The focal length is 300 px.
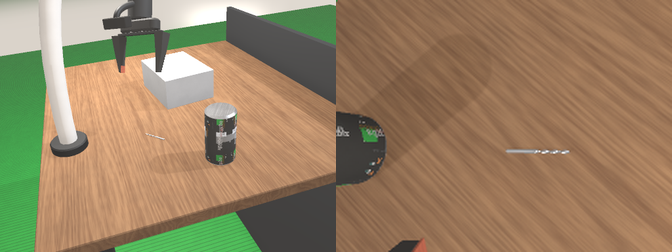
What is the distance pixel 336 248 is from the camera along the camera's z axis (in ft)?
1.087

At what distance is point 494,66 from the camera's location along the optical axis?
291 millimetres

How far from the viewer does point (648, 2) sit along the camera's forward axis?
24.3 centimetres

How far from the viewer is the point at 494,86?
28.9cm

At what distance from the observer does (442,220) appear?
29.5 cm

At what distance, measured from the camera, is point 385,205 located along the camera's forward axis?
31.7 centimetres

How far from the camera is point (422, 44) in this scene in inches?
12.64

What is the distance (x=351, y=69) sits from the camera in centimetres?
34.7
